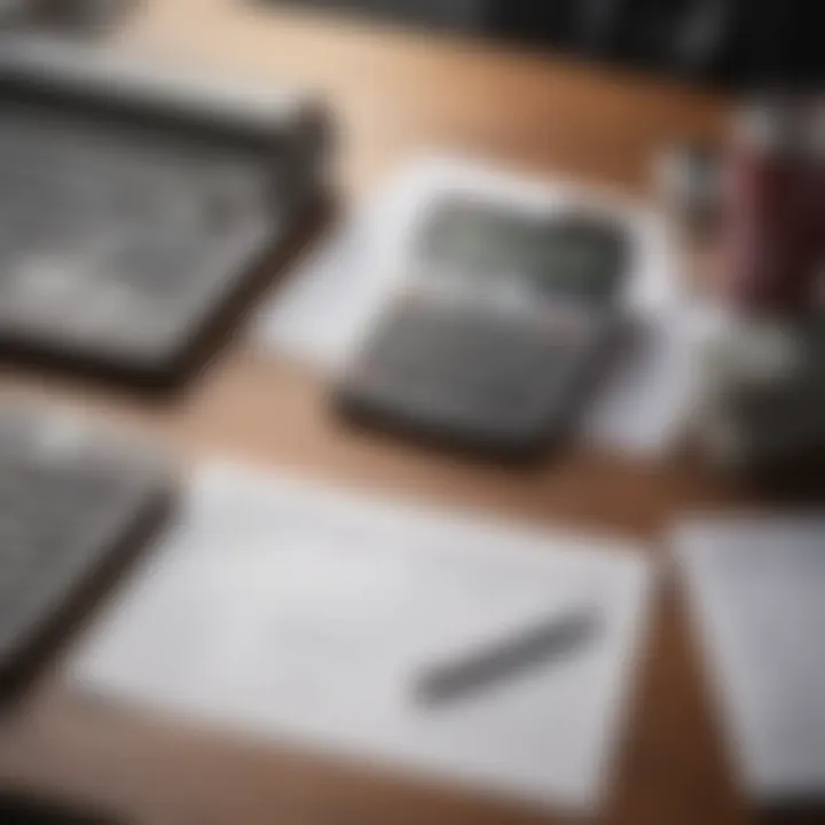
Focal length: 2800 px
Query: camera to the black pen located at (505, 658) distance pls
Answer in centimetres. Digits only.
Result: 110.8
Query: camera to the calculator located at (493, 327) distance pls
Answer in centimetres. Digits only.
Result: 127.3
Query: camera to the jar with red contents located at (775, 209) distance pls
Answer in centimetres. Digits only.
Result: 126.6
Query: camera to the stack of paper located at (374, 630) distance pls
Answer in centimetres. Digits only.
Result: 112.0
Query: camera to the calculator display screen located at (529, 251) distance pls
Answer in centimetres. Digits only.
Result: 134.5
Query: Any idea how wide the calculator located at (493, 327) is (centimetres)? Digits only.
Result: 11.2
